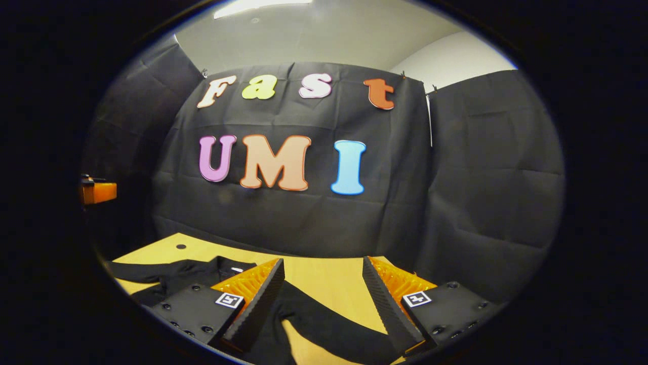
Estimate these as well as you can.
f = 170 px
Depth of the collar at 236,269 from the viewer, in meters? Tell me briefly. Answer: Approximately 0.498 m.
Depth estimate for the spot at pixel 446,250, please. I need it in meters. Tell me briefly. Answer: I'd estimate 0.676 m.
Which of the spot at pixel 360,139 and the spot at pixel 326,312 is at the greater distance from the camera? Tell me briefly. Answer: Probably the spot at pixel 360,139.
Camera-to-spot at pixel 240,124 range, in meters? Tell me briefly. Answer: Roughly 0.797 m from the viewpoint.
From the camera, how far is the spot at pixel 370,182, in meters? Tell me briefly. Answer: That's 0.822 m.
How far from the collar at 236,269 is the spot at pixel 437,113, in meters? Tell me briefly. Answer: Roughly 1.533 m.
Estimate the camera's range to the spot at pixel 437,113. I need it in meters. Tell me briefly. Answer: I'd say 0.819 m.
Compute the depth of the spot at pixel 376,164 in camera coordinates. I need it in meters. Tell me briefly. Answer: That's 0.822 m.
